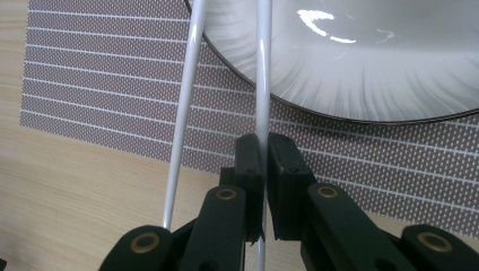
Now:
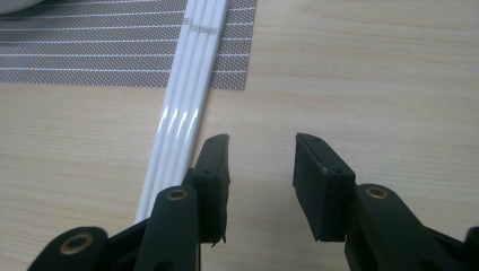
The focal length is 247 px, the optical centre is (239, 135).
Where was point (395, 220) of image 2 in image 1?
on the gripper
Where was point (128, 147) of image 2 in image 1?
out of view
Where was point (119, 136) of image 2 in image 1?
out of view
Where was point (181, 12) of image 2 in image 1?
out of view
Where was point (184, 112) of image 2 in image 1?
out of view
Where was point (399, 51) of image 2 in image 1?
out of view
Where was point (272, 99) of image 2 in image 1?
out of view
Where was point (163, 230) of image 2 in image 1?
on the gripper
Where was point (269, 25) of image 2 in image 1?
out of view
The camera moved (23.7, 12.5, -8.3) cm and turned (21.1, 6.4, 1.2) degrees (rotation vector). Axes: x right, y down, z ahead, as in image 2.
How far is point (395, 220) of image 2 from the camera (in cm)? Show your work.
Match in image 1: it moves with the camera, so can't triangulate
Depth ≈ 5.7 cm
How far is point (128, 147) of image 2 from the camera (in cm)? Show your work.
Match in image 1: out of view, so can't triangulate
Depth ≈ 15.8 cm
